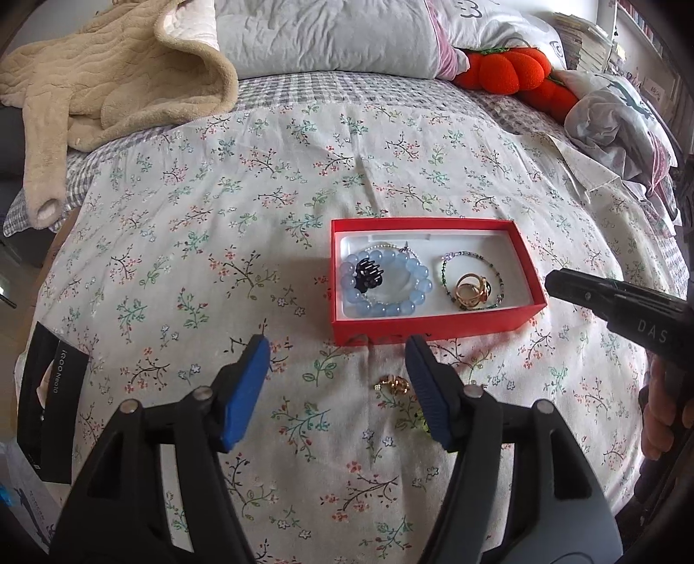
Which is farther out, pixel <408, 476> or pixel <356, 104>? In this photo, of pixel <408, 476> and pixel <356, 104>, the more distant one is pixel <356, 104>.
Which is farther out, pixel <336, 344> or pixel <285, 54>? In this photo, of pixel <336, 344> and pixel <285, 54>, the more distant one is pixel <285, 54>.
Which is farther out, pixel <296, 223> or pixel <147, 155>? In this photo, of pixel <296, 223> and pixel <147, 155>, the more distant one is pixel <147, 155>.
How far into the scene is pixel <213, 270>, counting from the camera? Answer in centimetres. The estimated depth of pixel <213, 270> from the camera is 25.6 cm.
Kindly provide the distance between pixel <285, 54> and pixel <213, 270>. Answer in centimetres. The distance separating pixel <285, 54> and pixel <213, 270> is roughly 56.0 cm.
